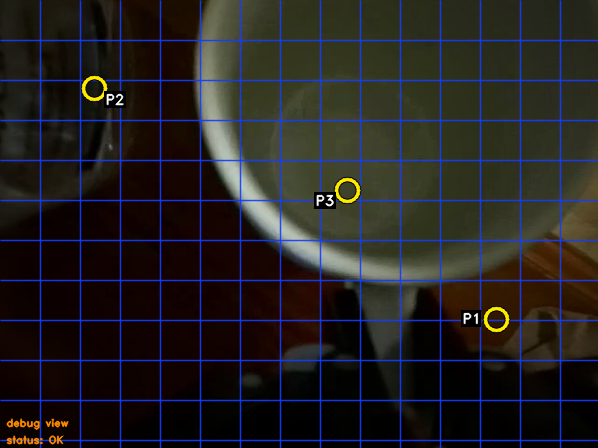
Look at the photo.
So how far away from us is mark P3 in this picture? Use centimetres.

Around 20.4 centimeters

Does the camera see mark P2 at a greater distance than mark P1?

Nope

